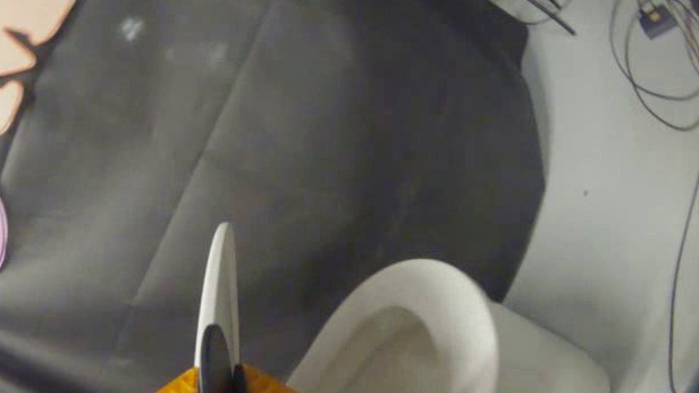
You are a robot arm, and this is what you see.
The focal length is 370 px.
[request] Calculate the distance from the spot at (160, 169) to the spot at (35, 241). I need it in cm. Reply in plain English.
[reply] The estimated distance from the spot at (35, 241) to the spot at (160, 169) is 28.6 centimeters.
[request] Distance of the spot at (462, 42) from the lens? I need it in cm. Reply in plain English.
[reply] The spot at (462, 42) sits 60.0 centimeters from the camera.
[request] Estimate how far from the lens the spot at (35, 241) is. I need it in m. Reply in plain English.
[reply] The spot at (35, 241) is at a depth of 0.451 meters.
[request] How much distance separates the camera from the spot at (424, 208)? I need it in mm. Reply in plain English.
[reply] The camera sees the spot at (424, 208) at a depth of 599 millimeters.
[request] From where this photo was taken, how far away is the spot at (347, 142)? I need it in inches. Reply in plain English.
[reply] The camera sees the spot at (347, 142) at a depth of 21.8 inches.
